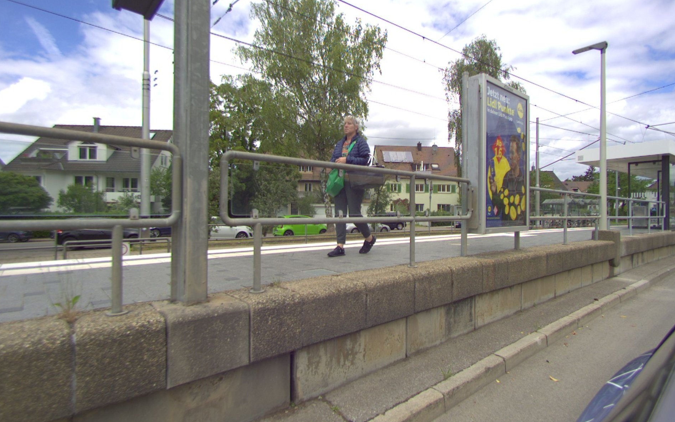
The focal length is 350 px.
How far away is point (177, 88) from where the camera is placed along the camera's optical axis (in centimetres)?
208

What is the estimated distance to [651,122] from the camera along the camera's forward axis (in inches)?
960

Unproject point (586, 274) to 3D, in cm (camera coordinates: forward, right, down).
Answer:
(626, 437, 107)

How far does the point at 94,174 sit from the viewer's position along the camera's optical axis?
34.4 meters

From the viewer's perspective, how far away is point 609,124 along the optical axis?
7.41 metres

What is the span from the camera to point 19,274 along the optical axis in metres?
2.89

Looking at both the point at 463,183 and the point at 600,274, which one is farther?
the point at 600,274

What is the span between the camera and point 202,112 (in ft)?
6.86

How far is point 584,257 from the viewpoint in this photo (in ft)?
19.6

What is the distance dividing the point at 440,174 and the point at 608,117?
6.12 metres

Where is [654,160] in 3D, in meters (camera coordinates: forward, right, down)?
(11.51, 10.26, -1.58)

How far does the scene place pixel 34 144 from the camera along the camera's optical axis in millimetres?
36968

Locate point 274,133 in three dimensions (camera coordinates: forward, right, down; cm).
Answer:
(1988, -352, -421)

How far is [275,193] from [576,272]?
5.77 meters

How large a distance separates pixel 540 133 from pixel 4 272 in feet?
117

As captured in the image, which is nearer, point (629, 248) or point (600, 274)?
point (600, 274)

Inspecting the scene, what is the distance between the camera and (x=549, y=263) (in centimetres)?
504

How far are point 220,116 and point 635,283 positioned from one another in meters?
7.98

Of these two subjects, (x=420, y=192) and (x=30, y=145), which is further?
(x=30, y=145)

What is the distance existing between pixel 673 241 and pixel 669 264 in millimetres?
1815

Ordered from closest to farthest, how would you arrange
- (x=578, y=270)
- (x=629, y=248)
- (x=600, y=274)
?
(x=578, y=270) < (x=600, y=274) < (x=629, y=248)

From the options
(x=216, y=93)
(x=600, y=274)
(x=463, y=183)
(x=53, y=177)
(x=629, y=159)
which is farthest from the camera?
(x=53, y=177)

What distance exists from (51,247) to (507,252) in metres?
21.8
